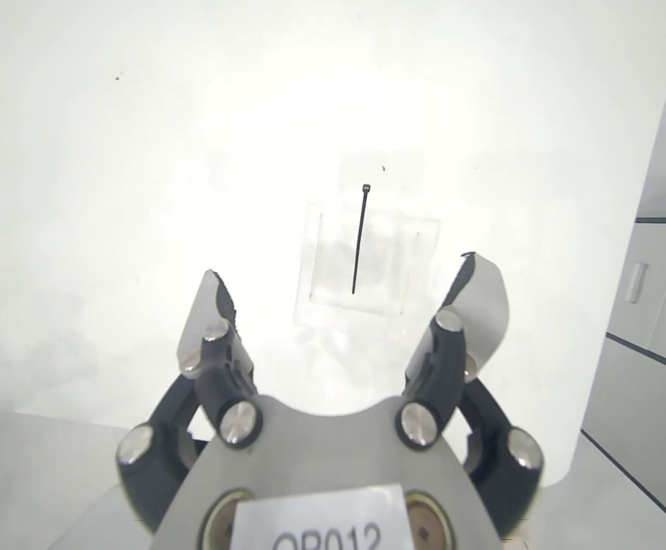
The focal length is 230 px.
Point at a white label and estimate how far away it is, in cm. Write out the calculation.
Location: (368, 518)
Endpoints: (234, 517), (407, 517)
Size in the image = 407 - 234 = 173 px
Physical size ≈ 3.5 cm
Distance from the camera = focal length * physical size / size in the image = 230 * 3.5 / 173 = 4.7 cm
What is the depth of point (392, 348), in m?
0.218
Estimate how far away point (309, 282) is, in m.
0.216
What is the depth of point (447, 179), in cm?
18.9
